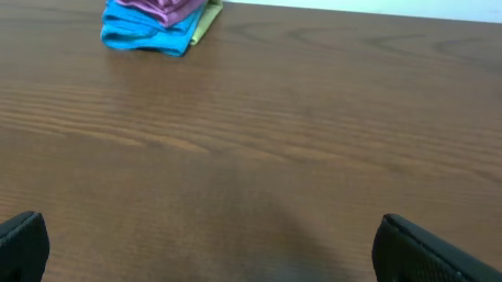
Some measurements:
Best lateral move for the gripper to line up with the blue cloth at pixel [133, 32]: left.
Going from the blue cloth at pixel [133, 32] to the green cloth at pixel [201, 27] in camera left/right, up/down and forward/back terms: 8.5 cm to the right, 1.6 cm up and 5.1 cm forward.
